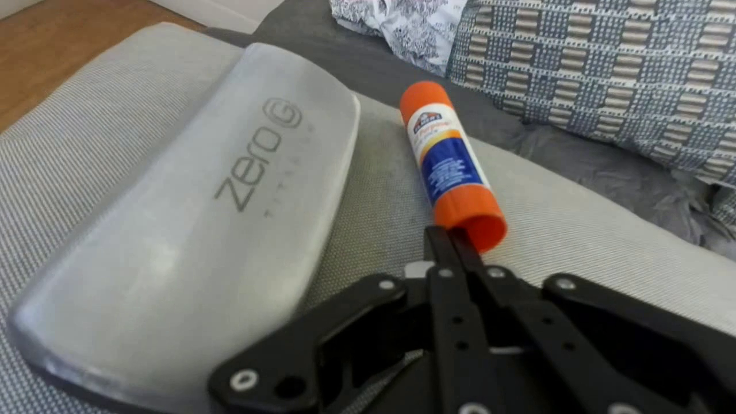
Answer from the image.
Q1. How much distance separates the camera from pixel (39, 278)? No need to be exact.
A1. That's 4 in.

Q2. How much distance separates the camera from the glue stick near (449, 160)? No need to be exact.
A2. That's 7 in.

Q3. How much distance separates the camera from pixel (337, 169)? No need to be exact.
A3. That's 6 in.

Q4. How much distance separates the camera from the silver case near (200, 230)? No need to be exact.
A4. That's 5 in.

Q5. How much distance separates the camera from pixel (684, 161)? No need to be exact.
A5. That's 22 in.

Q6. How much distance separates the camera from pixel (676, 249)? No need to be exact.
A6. That's 10 in.

